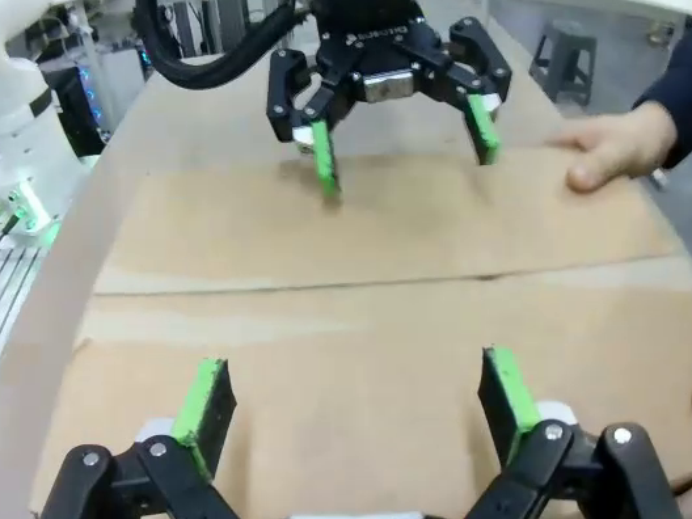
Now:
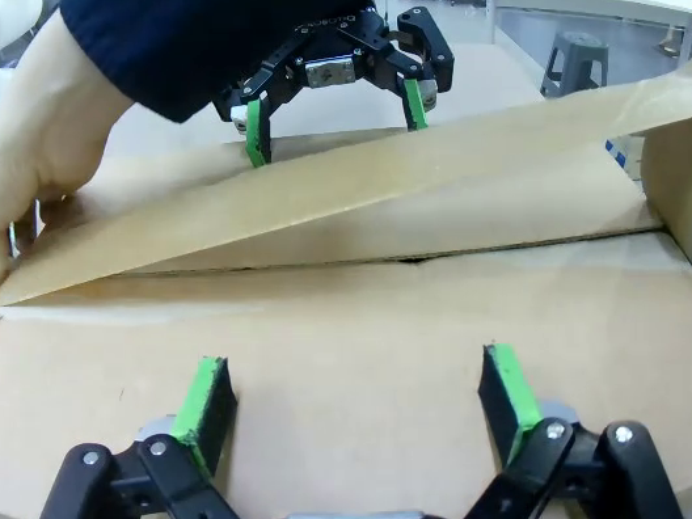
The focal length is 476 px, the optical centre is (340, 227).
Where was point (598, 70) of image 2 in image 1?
[585, 59]
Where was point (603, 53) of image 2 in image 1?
[592, 43]
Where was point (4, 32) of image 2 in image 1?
[15, 20]
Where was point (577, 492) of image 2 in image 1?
on the gripper
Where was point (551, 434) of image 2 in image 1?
on the gripper
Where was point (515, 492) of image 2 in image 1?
on the gripper
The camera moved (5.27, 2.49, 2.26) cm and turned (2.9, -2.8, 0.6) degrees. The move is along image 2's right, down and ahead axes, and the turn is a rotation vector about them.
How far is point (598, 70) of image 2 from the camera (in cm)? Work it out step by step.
Same point in image 1: (585, 59)
Lens distortion: too large to triangulate
Depth by eye ≈ 217.5 cm
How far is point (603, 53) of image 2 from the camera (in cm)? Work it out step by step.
Same point in image 1: (592, 43)
Lens distortion: too large to triangulate
Depth by eye ≈ 202.0 cm
